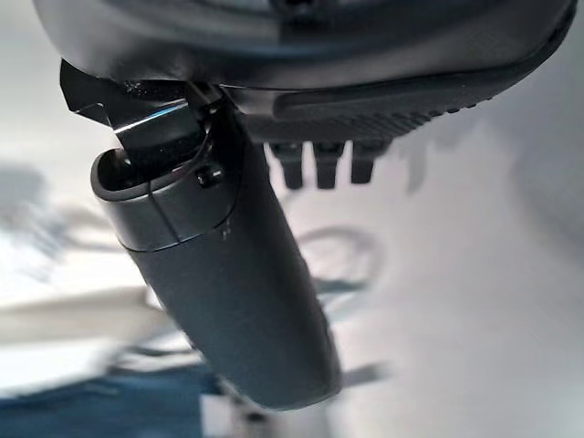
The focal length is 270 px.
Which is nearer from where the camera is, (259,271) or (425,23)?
(425,23)

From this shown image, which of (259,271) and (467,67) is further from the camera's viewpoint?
(259,271)

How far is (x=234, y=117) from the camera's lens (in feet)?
0.205

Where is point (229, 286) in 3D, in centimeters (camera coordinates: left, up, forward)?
(1.6, -1.5, 7.3)

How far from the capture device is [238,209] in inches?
2.56

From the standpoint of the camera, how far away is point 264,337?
0.087 meters

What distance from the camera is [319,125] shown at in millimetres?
65

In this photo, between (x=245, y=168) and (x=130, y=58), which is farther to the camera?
(x=245, y=168)

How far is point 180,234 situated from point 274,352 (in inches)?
2.10

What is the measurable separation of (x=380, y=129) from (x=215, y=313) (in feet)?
0.211

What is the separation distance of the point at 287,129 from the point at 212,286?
4.5 centimetres

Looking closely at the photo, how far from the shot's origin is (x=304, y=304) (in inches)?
3.48

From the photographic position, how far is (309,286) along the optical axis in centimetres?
9.4

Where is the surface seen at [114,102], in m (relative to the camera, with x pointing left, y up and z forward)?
(0.033, 0.023, 0.051)

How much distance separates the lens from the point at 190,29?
4.0 cm

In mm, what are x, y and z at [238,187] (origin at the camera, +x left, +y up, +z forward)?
(12, 9, 64)

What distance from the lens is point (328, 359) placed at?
0.104 metres

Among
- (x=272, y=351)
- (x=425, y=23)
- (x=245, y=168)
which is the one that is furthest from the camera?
(x=272, y=351)

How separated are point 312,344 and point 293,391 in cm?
2.8

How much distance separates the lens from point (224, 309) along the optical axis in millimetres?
77

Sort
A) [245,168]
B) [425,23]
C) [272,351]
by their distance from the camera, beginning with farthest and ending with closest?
[272,351]
[245,168]
[425,23]
